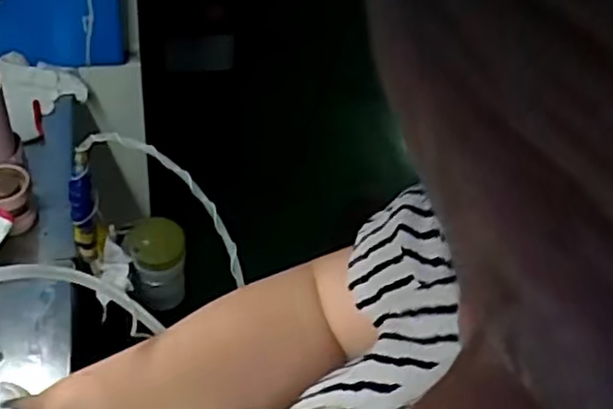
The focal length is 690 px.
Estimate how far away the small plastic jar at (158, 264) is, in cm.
96.8
